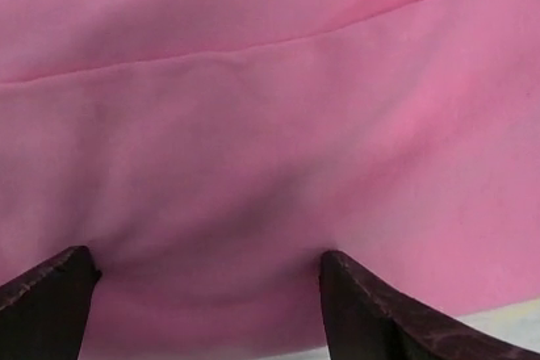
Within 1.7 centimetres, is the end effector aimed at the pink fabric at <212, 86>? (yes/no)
No.
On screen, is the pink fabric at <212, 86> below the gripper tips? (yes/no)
No.
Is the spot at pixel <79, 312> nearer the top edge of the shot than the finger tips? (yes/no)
No.
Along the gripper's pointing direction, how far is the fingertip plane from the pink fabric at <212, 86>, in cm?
Around 3 centimetres.
